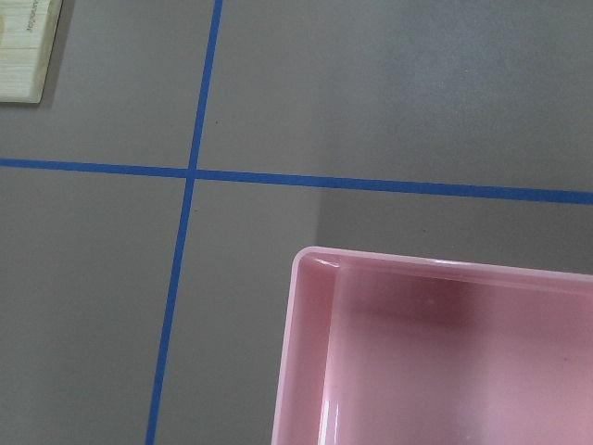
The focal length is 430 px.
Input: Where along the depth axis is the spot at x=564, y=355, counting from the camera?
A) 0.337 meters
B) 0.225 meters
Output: A
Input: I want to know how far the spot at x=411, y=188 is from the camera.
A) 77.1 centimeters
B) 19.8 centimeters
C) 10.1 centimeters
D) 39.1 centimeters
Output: D
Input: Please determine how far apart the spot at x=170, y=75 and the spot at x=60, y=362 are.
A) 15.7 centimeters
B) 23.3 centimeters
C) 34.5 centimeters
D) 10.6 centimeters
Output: C
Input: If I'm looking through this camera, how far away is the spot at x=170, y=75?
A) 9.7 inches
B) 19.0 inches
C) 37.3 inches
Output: B
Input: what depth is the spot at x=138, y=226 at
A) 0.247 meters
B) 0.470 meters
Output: B
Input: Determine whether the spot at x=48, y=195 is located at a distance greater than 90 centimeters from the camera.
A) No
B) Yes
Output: A
